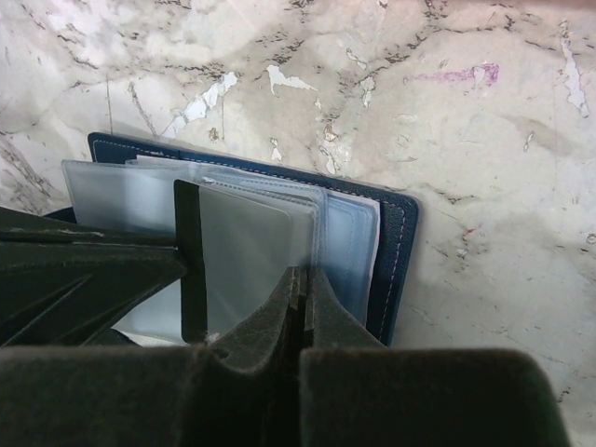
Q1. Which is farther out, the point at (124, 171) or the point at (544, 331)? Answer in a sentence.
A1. The point at (124, 171), it's more distant.

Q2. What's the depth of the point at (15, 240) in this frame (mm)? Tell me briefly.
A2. Looks like 155 mm.

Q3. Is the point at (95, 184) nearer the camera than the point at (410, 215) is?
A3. No

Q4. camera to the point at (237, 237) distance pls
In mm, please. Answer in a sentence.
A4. I'd estimate 164 mm.

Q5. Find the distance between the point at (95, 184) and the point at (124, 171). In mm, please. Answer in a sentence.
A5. I'd say 17 mm.

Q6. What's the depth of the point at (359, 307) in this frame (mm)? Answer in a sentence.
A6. The camera is 148 mm from the point at (359, 307).

